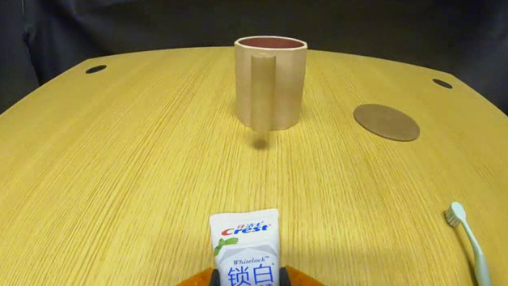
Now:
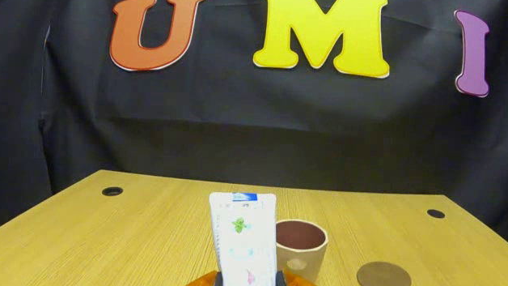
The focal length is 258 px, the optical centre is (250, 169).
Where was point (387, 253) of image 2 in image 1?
[388, 100]
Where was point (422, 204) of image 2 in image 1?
[427, 74]
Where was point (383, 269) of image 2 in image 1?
[386, 112]
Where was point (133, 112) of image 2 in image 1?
[113, 2]
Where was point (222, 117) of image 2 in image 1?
out of view
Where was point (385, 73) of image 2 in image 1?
out of view
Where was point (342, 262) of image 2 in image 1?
[335, 100]
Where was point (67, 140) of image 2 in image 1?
[52, 41]
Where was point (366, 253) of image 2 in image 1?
[363, 96]
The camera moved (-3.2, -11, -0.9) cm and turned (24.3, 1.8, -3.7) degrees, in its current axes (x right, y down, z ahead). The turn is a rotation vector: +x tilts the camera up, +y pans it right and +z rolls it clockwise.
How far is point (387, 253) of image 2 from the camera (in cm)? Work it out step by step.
In image 1: (388, 100)
Lens distortion: too large to triangulate
Depth by eye: about 35.8 cm
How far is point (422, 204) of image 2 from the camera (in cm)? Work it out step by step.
In image 1: (427, 74)
Lens distortion: too large to triangulate
Depth by eye: about 53.7 cm
